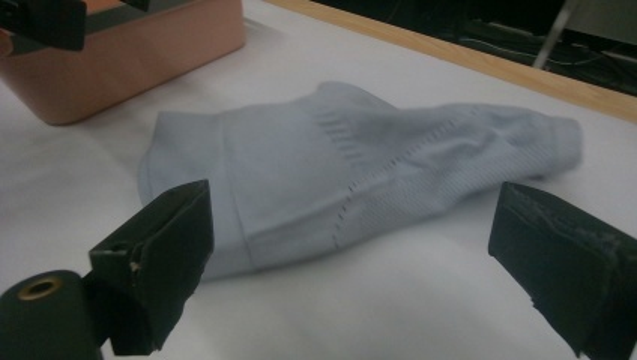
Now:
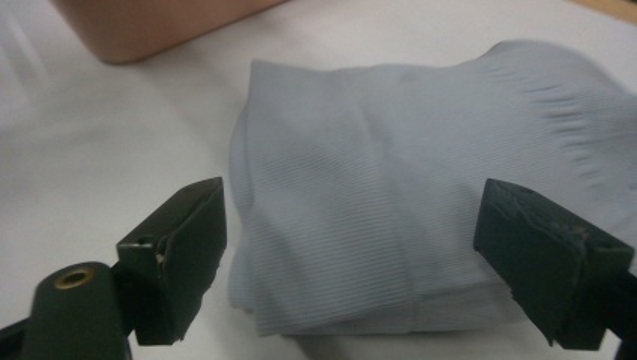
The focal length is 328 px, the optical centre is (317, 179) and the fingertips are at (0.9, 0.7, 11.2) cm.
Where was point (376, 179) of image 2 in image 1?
[227, 188]
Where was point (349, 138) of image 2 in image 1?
[212, 161]
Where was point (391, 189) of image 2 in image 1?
[235, 189]
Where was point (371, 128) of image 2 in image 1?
[227, 151]
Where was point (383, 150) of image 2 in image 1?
[232, 165]
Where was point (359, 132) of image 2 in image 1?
[218, 156]
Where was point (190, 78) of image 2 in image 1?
[121, 130]
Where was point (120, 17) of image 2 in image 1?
[64, 90]
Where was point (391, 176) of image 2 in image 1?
[237, 184]
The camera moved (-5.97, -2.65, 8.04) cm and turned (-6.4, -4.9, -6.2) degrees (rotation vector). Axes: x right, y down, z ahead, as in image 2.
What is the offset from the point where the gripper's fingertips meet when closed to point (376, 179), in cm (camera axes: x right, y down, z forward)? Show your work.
Match in image 1: (227, 188)
Lens distortion: small
Without the rotation = (227, 188) rotated by (6.4, 4.9, 6.2) degrees = (258, 143)
Disparity in x = 258 - 376 = -118 px
Pixels from centre = 258 - 317 = -59 px
Depth = (focal length * move right - pixels from centre * move ahead) / disparity = (328 * (-5.97) - (-59) * 8.04) / (-118) = (-1958.16 - (-474.36)) / (-118) = -1483.8 / (-118) = 12.6 cm
Right of the camera = (x - centre x) * depth / focal length = (376 - 317) * 12.6 / 328 = 2.3 cm
Down from the camera = (y - centre y) * depth / focal length = (179 - 179) * 12.6 / 328 = 0.0 cm
Offset = (right, down, depth) - fingertips = (2.3, 0.0, 12.6) - (0.9, 0.7, 11.2) = (1.4, -0.7, 1.4) cm
Would closing now pinch that exact spot? maybe
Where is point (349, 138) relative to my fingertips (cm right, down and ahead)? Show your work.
Match in image 1: (212, 161)
Lens distortion: small
Without the rotation = (212, 161) rotated by (6.4, 4.9, 6.2) degrees = (245, 115)
Disparity in x = 245 - 349 = -104 px
Pixels from centre = 245 - 317 = -72 px
Depth = (focal length * move right - pixels from centre * move ahead) / disparity = (328 * (-5.97) - (-72) * 8.04) / (-104) = (-1958.16 - (-578.88)) / (-104) = -1379.28 / (-104) = 13.3 cm
Right of the camera = (x - centre x) * depth / focal length = (349 - 317) * 13.3 / 328 = 1.3 cm
Down from the camera = (y - centre y) * depth / focal length = (138 - 179) * 13.3 / 328 = -1.7 cm
Offset = (right, down, depth) - fingertips = (1.3, -1.7, 13.3) - (0.9, 0.7, 11.2) = (0.4, -2.4, 2.1) cm
Would closing now pinch that exact spot? no
